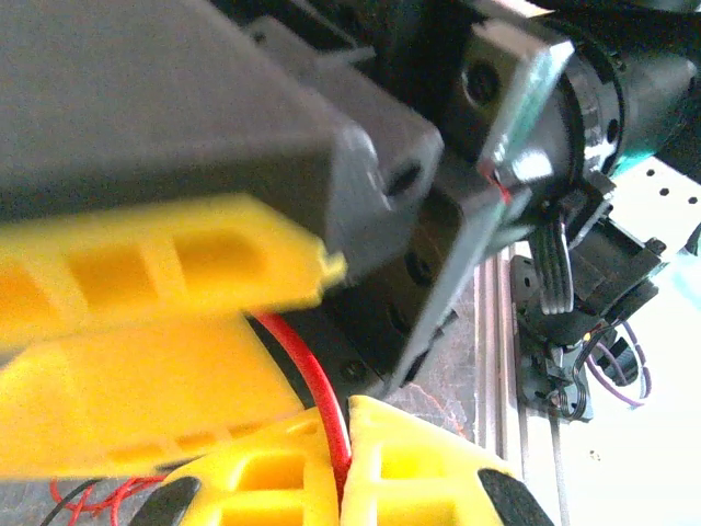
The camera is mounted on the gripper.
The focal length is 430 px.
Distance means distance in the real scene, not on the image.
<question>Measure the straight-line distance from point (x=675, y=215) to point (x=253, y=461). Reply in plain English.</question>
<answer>As the crow flies, point (x=675, y=215) to point (x=253, y=461) is 368 mm.</answer>
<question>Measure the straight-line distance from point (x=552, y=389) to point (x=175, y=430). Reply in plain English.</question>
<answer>As the crow flies, point (x=552, y=389) to point (x=175, y=430) is 394 mm.</answer>
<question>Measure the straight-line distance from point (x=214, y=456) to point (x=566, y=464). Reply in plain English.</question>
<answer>As the crow flies, point (x=214, y=456) to point (x=566, y=464) is 379 mm.</answer>
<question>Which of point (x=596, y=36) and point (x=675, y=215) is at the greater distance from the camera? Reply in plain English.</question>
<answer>Between point (x=596, y=36) and point (x=675, y=215), the one lying at greater depth is point (x=675, y=215).</answer>
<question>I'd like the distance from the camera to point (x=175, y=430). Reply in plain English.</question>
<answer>In this image, the depth of point (x=175, y=430) is roughly 84 mm.</answer>
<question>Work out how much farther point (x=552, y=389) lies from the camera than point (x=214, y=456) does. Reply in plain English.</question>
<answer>From the viewpoint, point (x=552, y=389) is farther than point (x=214, y=456) by approximately 327 mm.</answer>
